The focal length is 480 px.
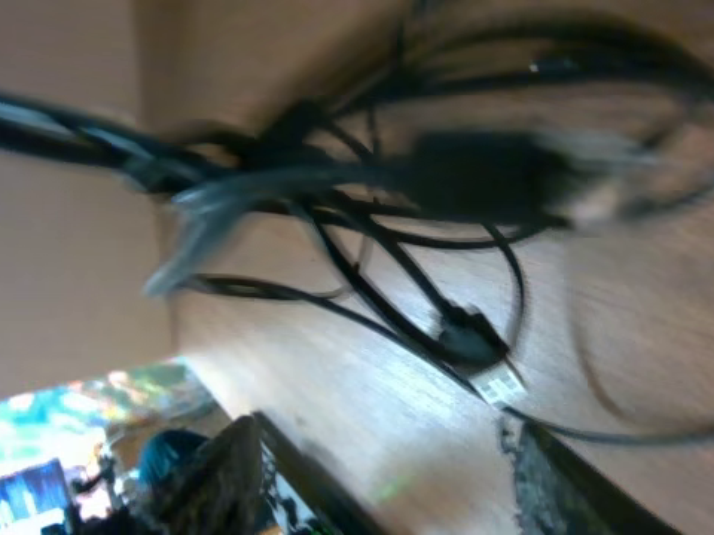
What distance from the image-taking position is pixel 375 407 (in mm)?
363

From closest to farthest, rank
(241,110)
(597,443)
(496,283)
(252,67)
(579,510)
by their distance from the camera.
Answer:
(579,510) < (597,443) < (496,283) < (252,67) < (241,110)

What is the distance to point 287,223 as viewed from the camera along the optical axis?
0.43 meters

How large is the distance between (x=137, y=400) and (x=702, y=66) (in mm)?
2840

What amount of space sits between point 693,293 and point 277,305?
0.37 meters

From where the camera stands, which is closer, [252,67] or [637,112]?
[637,112]

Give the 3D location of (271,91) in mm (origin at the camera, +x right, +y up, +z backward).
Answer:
(-71, 148, -411)

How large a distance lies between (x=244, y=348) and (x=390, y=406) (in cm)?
27.5

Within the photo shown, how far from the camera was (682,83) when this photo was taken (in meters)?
0.16

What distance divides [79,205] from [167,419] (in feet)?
6.68

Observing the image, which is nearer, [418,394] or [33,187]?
[418,394]

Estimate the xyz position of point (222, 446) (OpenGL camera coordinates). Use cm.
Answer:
(-2.1, -2.9, -7.9)

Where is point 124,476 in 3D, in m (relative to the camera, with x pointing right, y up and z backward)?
(-0.993, -0.897, -2.138)

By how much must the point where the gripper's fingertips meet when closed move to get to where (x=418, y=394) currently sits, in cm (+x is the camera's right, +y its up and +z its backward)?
(3.4, -4.9, -22.1)

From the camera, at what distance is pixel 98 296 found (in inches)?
30.97

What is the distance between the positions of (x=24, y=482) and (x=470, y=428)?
2.60 meters

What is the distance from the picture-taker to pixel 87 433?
2.48 meters

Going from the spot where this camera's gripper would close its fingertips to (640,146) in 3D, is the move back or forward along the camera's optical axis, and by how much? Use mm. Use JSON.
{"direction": "forward", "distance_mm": 80}

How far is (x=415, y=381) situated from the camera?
31.5 cm

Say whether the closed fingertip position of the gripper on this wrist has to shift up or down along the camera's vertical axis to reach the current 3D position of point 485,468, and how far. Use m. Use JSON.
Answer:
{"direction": "down", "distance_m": 0.083}

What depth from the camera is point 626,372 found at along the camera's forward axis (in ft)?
0.64

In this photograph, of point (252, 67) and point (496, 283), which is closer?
point (496, 283)

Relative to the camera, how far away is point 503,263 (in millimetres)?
239

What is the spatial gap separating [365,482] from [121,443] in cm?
233.4

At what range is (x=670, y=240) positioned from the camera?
0.562 feet

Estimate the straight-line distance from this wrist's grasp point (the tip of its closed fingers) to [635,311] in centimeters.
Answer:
14.1

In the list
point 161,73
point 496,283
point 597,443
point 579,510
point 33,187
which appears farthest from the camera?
point 33,187
